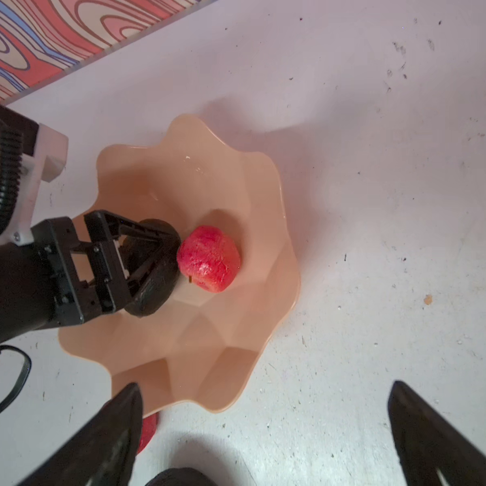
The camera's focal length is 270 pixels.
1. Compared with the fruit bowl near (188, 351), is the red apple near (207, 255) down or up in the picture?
up
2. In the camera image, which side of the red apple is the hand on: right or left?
right
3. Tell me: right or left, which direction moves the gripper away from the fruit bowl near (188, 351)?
right
